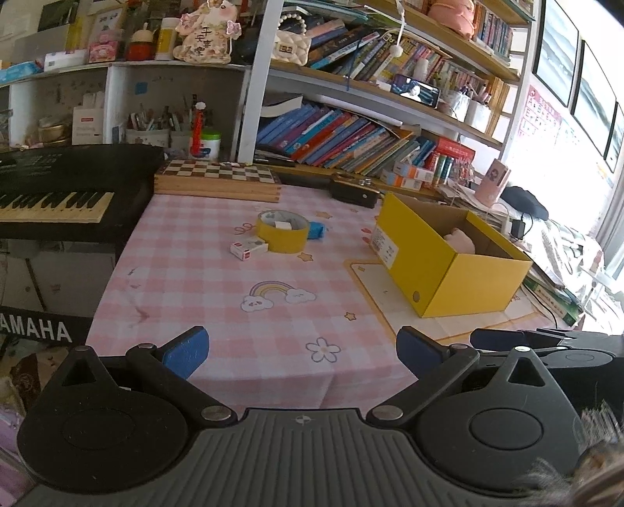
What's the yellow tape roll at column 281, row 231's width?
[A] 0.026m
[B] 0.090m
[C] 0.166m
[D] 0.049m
[B]
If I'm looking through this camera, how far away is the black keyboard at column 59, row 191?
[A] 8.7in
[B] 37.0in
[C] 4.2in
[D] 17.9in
[D]
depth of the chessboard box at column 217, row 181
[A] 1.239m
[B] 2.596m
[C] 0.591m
[C]
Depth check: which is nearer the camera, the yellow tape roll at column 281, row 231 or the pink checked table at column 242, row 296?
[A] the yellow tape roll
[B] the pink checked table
[B]
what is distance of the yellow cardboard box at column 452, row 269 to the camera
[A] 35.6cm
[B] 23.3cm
[A]
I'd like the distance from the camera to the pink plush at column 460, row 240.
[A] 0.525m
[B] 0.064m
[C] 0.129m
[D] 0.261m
[A]
